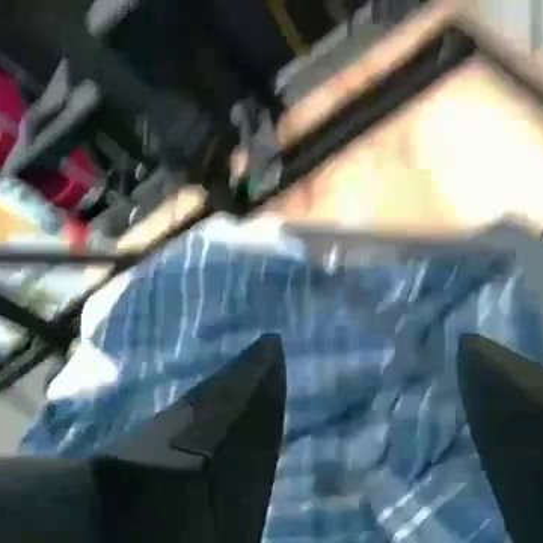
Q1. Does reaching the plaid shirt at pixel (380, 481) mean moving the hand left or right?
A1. right

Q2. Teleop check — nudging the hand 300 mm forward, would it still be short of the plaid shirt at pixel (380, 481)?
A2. no

